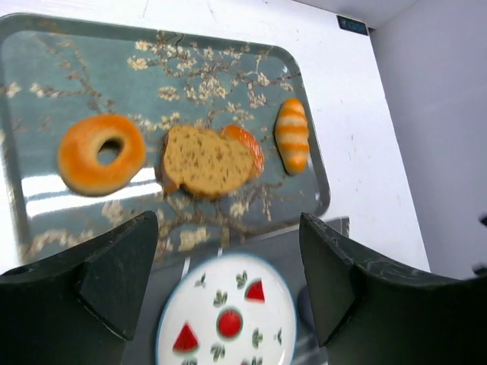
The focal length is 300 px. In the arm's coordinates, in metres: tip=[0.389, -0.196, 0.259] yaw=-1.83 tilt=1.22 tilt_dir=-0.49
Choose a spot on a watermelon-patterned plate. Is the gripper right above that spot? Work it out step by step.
Watermelon-patterned plate: at (229, 315)
Where the gripper would land: (123, 244)
Offset right in the image ≈ 0.144 m
Offset up in the image ≈ -0.086 m
Image right, in the arm's axes = (cos(yaw), sin(yaw)) = (cos(-1.83), sin(-1.83)) = (-0.256, -0.967)
Image up, in the arm's axes = (-sin(yaw), cos(yaw)) = (0.967, -0.256)
Move = offset right * image right + offset up * image up = 0.144 * (-0.256, -0.967) + (-0.086) * (0.967, -0.256) = (-0.120, -0.117) m
New position = tip + move = (0.389, -0.196) + (-0.120, -0.117) = (0.269, -0.313) m
Length of the move = sqrt((-0.120)^2 + (-0.117)^2) = 0.168 m
Lined up (within 0.02 m)? 0.168 >= 0.02, so no
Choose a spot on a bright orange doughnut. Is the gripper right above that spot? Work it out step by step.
Bright orange doughnut: at (90, 178)
Where the gripper would land: (123, 244)
Offset right in the image ≈ -0.047 m
Offset up in the image ≈ 0.065 m
Image right, in the arm's axes = (cos(yaw), sin(yaw)) = (cos(-1.83), sin(-1.83)) = (-0.256, -0.967)
Image up, in the arm's axes = (-sin(yaw), cos(yaw)) = (0.967, -0.256)
Move = offset right * image right + offset up * image up = -0.047 * (-0.256, -0.967) + 0.065 * (0.967, -0.256) = (0.075, 0.029) m
New position = tip + move = (0.389, -0.196) + (0.075, 0.029) = (0.464, -0.167) m
Length of the move = sqrt(0.075^2 + 0.029^2) = 0.080 m
Lined up (within 0.02 m)? 0.080 >= 0.02, so no
